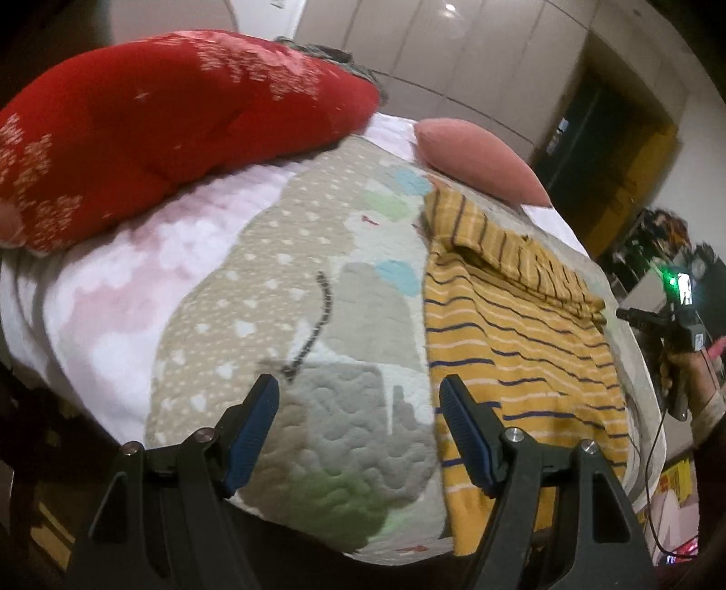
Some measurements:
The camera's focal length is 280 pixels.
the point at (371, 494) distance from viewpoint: 0.159 meters
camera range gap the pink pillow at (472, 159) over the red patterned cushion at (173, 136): 0.368 meters
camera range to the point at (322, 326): 0.225 meters
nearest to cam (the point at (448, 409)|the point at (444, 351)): the point at (448, 409)
